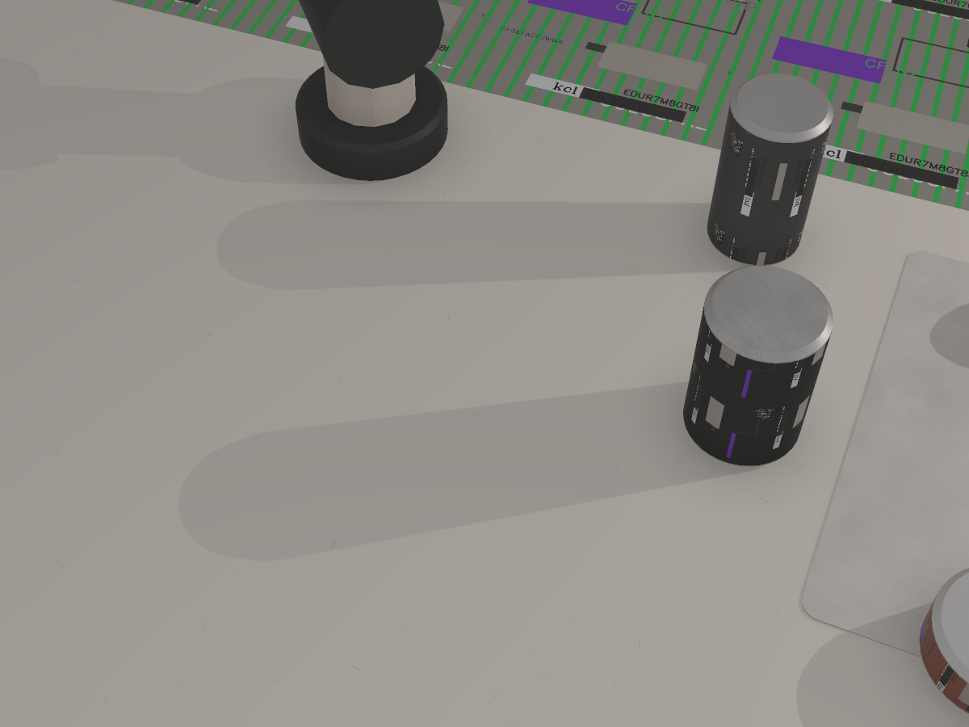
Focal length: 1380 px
Is the can near 768,168 at less than 2 metres from the camera? Reply YES or NO.
Answer:
YES.
For this image, determine the depth of the spot at 926,170. Measure in metres. Round it. Reply in plain English.
Answer:
Looking through the camera, the spot at 926,170 is about 2.0 metres away.
what is distance of the spot at 899,11 to the camera
Measure in metres. Round it. Reply in plain English.
Answer:
Relative to the camera, the spot at 899,11 sits at a depth of 2.2 metres.
Relative to the camera, is the spot at 432,60 farther off than the spot at 70,580? Reply YES or NO.
Answer:
YES.
